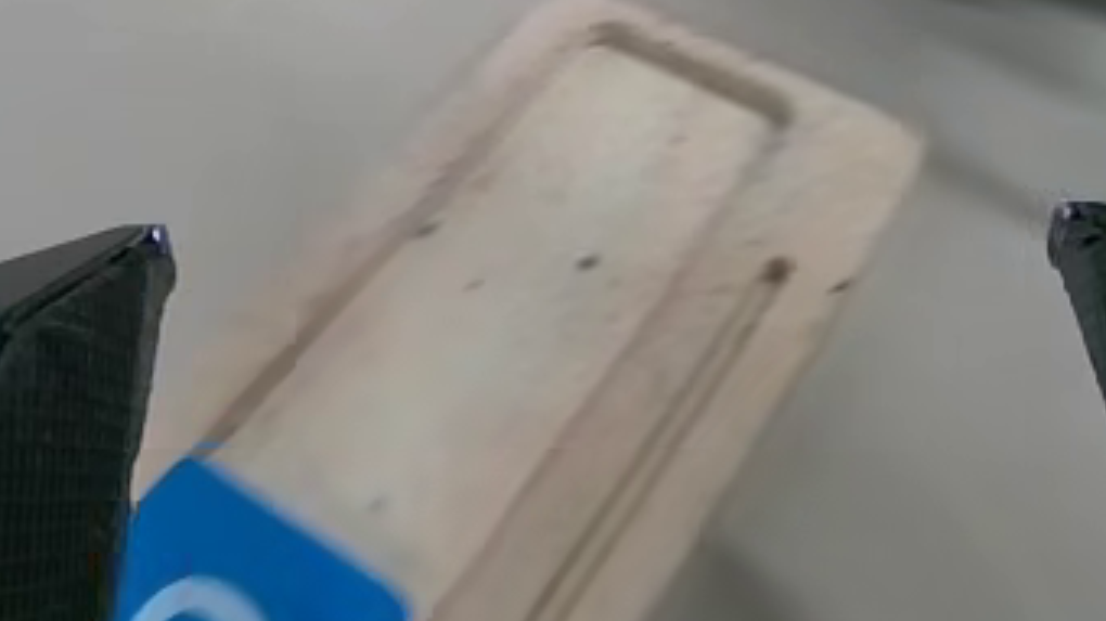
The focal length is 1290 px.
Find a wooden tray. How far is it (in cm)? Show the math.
Pixel: (509, 385)
Endpoints: (219, 346), (649, 609)
Apparent size = √((649 − 219)² + (609 − 346)²) = 504 px
Real size ≈ 6.0 cm
Distance = focal length × real size ÷ apparent size = 1290 × 6.0 ÷ 504 = 15.4 cm
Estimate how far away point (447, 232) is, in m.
0.170
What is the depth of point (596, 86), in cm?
18.8
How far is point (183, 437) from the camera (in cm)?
15.0
